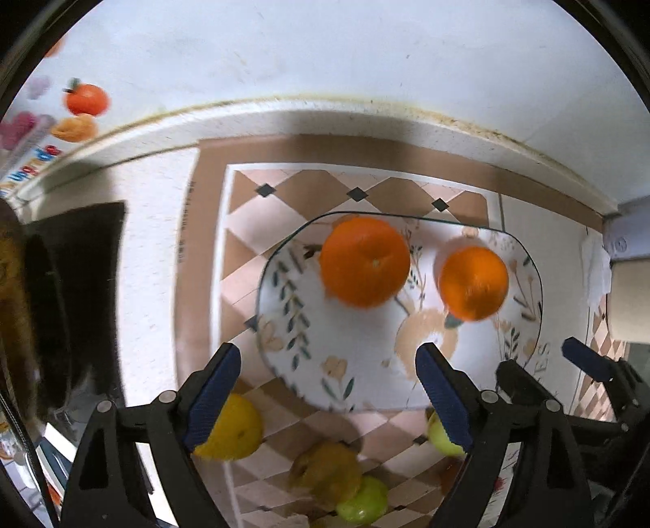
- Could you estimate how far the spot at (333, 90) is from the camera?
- around 17.9 cm
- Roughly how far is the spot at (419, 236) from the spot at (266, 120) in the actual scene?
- around 18.1 cm
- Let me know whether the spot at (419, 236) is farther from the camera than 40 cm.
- no
